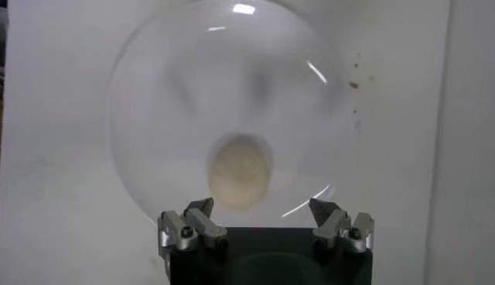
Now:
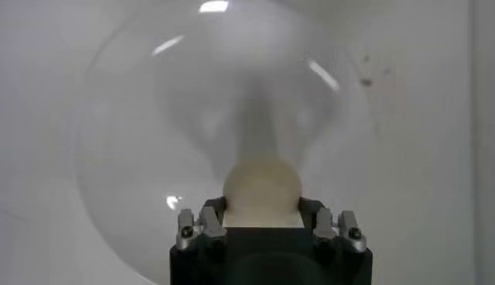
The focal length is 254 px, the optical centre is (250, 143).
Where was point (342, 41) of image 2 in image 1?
[336, 48]
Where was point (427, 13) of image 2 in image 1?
[410, 33]
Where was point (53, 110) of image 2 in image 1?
[86, 78]
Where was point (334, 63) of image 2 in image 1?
[328, 65]
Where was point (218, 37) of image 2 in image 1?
[233, 32]
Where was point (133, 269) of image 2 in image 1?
[140, 221]
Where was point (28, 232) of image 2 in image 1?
[55, 179]
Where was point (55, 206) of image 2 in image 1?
[79, 160]
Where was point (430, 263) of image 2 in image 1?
[388, 243]
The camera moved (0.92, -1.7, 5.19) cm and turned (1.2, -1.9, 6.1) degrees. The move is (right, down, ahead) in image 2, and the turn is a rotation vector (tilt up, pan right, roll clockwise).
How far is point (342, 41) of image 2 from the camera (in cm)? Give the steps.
Same point in image 1: (336, 48)
Lens distortion: small
With the camera's turn undone = (336, 48) rotated by (-1.2, 1.9, -6.1) degrees = (334, 44)
Parallax in x = 334 - 342 = -8 px, too small to triangulate
Depth by eye ≈ 29.9 cm
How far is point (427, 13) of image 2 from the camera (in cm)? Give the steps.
Same point in image 1: (410, 33)
Lens distortion: small
With the camera's turn undone = (410, 33) rotated by (-1.2, 1.9, -6.1) degrees = (408, 20)
Parallax in x = 408 - 427 = -19 px
Pixels from centre = 408 - 250 = 158 px
Depth = (focal length · move right - pixels from centre · move ahead) / parallax = (254 · 0.92 - 158 · 5.19) / (-19) = (233.68 - 820.02) / (-19) = -586.34 / (-19) = 30.9 cm
